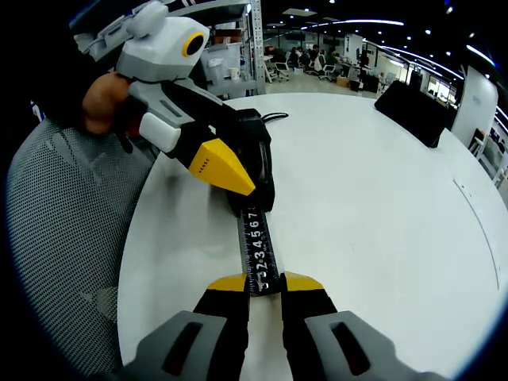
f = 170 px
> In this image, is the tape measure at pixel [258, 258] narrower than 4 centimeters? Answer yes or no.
yes
